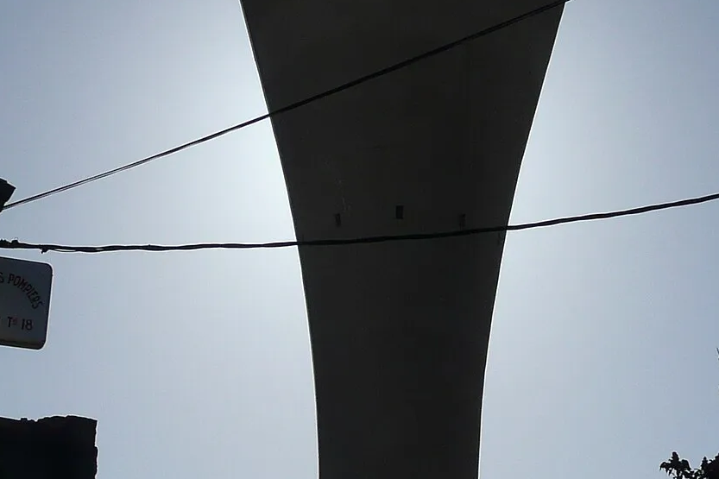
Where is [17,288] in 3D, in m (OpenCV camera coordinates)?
(-2.55, 0.37, 11.72)

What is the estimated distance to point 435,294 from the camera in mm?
21058

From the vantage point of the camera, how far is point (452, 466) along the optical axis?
2095 cm

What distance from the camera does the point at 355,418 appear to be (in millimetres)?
21050

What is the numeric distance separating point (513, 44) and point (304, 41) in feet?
9.55

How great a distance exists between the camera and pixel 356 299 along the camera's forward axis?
21109 millimetres

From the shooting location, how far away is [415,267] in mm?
21049

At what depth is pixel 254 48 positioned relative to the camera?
893 inches

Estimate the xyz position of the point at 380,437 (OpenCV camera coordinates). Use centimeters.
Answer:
(28, 266, 2082)

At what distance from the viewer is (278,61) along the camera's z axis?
22.0 metres

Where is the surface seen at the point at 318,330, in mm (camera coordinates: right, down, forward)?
(-573, 1259, 21550)

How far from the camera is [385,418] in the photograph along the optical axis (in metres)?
20.8

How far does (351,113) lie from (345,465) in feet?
15.7

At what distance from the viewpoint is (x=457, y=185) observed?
21284 millimetres
